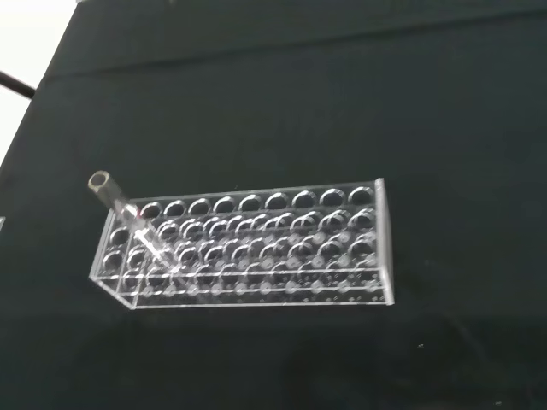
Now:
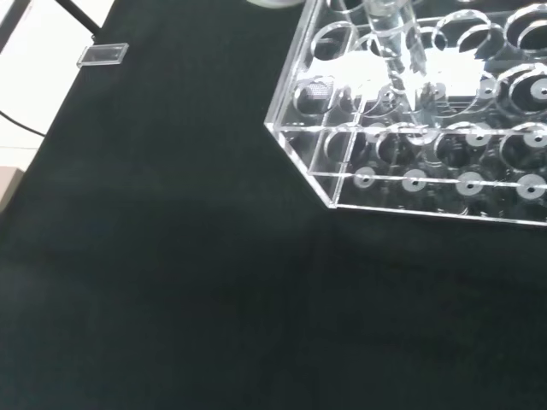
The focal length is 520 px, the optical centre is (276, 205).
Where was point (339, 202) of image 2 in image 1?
[137, 305]
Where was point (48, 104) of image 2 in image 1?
out of view
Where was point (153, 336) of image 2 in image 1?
[36, 395]
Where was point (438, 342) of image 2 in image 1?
[179, 367]
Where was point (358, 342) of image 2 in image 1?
[145, 374]
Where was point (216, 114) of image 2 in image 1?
[67, 262]
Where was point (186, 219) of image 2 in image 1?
[51, 326]
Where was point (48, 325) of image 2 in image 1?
out of view
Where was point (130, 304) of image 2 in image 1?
[20, 380]
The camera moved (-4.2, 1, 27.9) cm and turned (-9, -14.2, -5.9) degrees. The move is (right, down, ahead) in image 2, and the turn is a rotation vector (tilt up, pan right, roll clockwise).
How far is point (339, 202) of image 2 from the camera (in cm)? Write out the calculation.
Same point in image 1: (137, 305)
Lens distortion: small
Corrected for the turn = (137, 305) rotated by (9, 14.2, 5.9) degrees = (265, 212)
Shift in x = 265 - 339 = -74 px
Pixels from centre = 265 - 276 = -11 px
Depth = (focal length * move right - pixels from centre * move ahead) / shift = (520 * (-4.2) - (-11) * 27.9) / (-74) = (-2184 - (-306.9)) / (-74) = -1877.1 / (-74) = 25.4 cm
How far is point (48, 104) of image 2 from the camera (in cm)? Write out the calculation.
Same point in image 1: out of view, so can't triangulate
Depth ~ 169.0 cm
